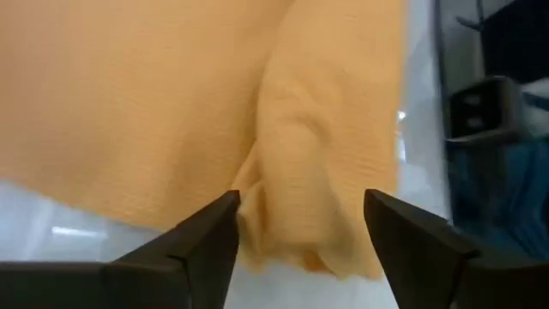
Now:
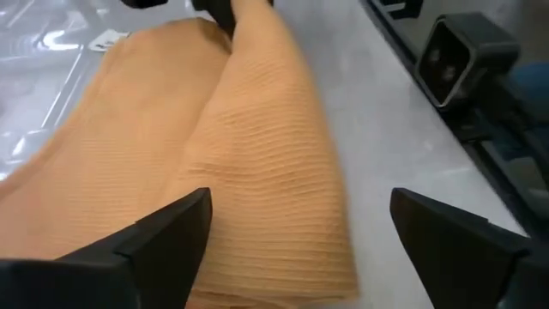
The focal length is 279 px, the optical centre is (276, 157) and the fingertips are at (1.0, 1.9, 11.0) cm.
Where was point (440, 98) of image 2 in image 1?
[454, 134]
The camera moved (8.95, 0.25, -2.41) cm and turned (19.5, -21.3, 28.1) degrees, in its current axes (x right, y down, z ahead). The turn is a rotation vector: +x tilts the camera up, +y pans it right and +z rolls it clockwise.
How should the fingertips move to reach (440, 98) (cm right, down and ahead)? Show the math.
Same point in image 1: (454, 134)
Lens distortion: small
With the camera's turn undone = (454, 134) rotated by (-19.5, 21.3, -28.1) degrees = (618, 94)
Disparity in x = 618 − 440 = 178 px
Pixels from centre = 618 − 276 = 342 px
Depth = (focal length × move right − pixels from centre × move ahead) / disparity = (279 × 8.95 − 342 × (-2.41)) / 178 = (2497.05 − (-824.22)) / 178 = 3321.27 / 178 = 18.7 cm
Right of the camera = (x − centre x) × depth / focal length = (440 − 276) × 18.7 / 279 = 11.0 cm
Down from the camera = (y − centre y) × depth / focal length = (98 − 157) × 18.7 / 279 = -4.0 cm
From the fingertips = (right, down, depth) − fingertips = (11.0, -4.0, 18.7) − (1.0, 1.9, 11.0) = (10.0, -5.9, 7.7) cm
Between the fingers? no
